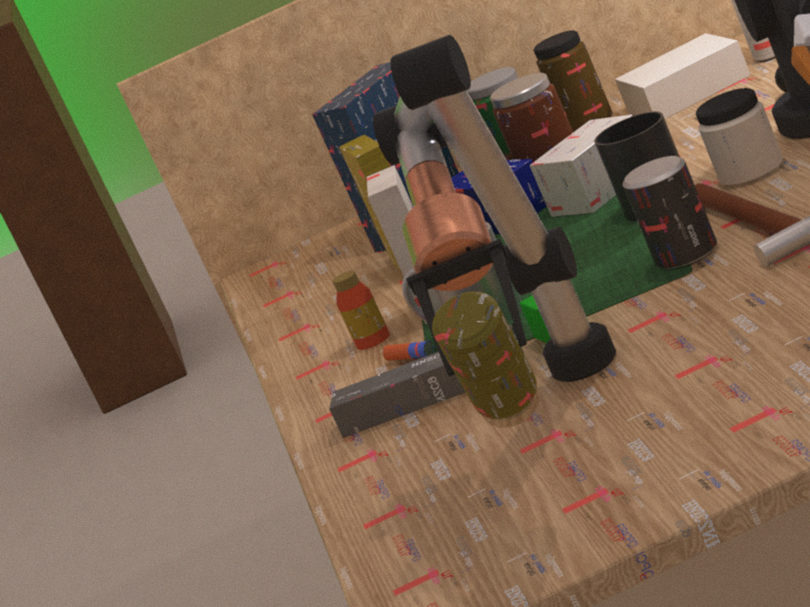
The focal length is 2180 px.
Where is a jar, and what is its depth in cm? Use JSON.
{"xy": [530, 116], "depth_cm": 287.7}
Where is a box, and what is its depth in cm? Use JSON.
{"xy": [683, 76], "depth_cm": 297.9}
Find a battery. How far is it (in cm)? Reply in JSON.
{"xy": [407, 351], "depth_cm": 251.4}
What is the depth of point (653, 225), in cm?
241.5
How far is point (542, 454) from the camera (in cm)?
212.7
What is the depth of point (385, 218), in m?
2.57
